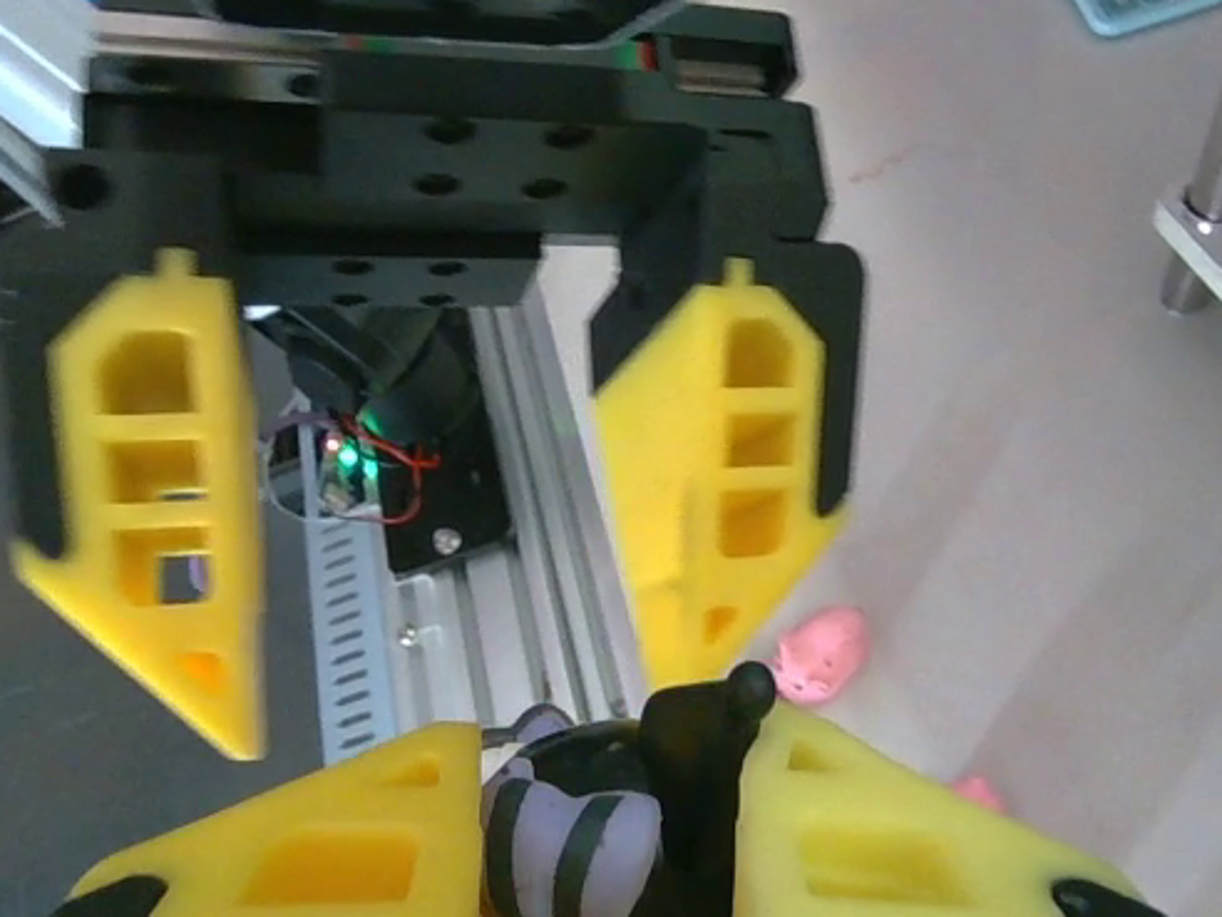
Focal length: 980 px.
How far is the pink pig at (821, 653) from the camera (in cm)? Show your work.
Physical span ≈ 2.9 cm
Endpoints: (798, 627), (845, 681)
Span in the image = √((845 − 798)² + (681 − 627)²) = 72 px
Depth = focal length × physical span / span in the image = 980 × 2.9 / 72 = 39.5 cm
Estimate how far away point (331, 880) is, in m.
0.07
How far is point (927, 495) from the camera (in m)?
0.45
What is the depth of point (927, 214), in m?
0.53
